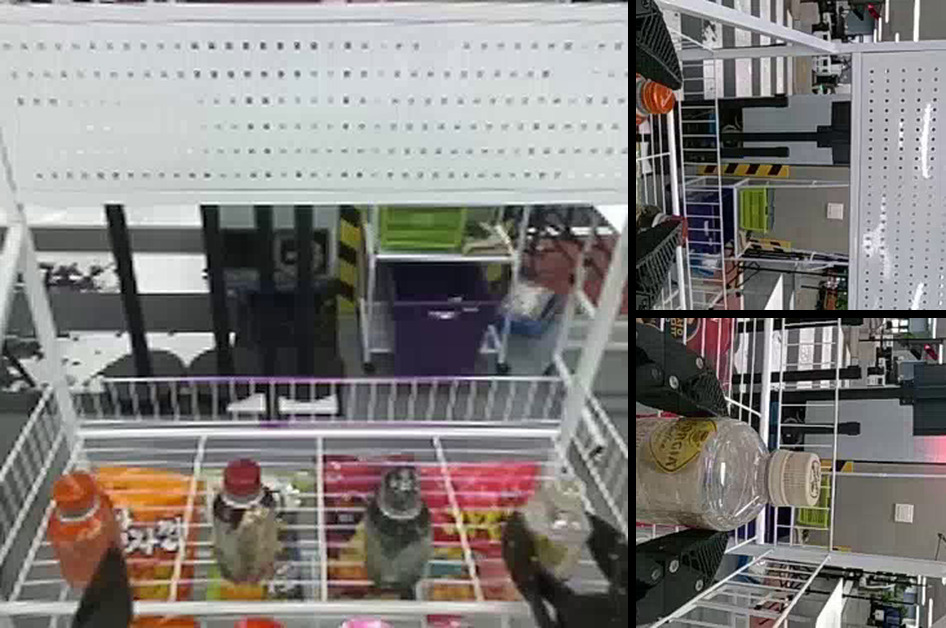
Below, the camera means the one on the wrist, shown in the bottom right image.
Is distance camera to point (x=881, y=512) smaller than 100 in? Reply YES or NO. YES.
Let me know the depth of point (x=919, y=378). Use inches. 46.7 in.
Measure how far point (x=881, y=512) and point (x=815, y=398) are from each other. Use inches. 39.1 in.
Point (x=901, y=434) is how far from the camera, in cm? 188.9 cm.
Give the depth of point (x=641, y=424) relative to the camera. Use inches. 6.9 in.
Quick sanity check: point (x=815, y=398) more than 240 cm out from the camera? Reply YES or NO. NO.
